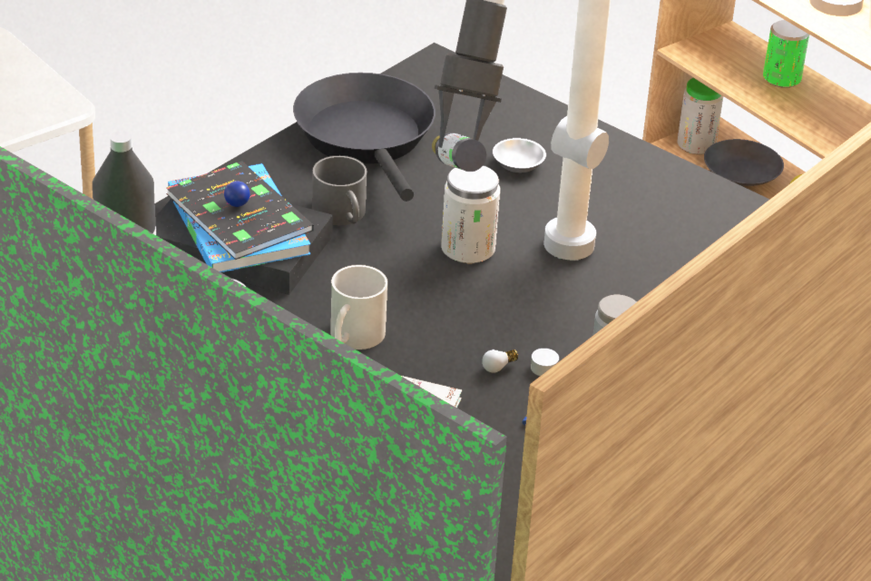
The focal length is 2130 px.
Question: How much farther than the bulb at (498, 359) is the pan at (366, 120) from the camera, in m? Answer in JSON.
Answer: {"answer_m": 0.54}

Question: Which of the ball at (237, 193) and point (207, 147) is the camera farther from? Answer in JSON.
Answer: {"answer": "point (207, 147)"}

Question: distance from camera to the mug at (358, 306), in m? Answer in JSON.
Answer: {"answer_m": 3.09}

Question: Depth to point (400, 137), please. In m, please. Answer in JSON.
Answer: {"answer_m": 3.59}

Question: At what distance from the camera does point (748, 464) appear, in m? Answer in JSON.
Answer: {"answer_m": 2.99}

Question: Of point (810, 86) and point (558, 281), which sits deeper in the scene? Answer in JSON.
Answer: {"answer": "point (810, 86)"}

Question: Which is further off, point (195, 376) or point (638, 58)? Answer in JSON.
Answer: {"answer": "point (638, 58)"}

